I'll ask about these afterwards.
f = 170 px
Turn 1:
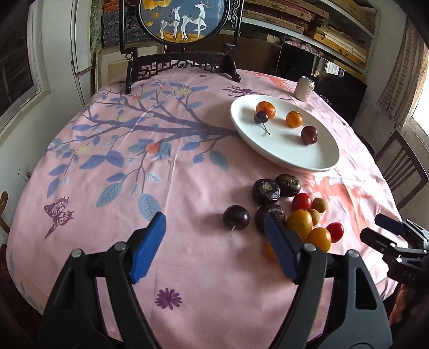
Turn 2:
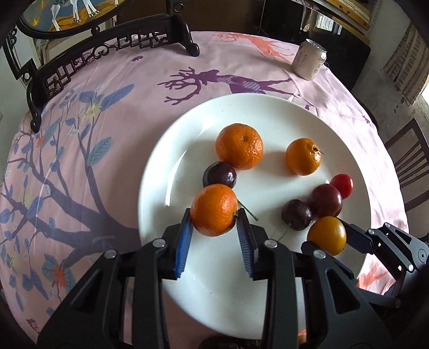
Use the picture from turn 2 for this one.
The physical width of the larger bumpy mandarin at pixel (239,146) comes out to 4.6 cm.
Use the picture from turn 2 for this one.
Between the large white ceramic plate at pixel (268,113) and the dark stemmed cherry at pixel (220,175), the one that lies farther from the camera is the large white ceramic plate.
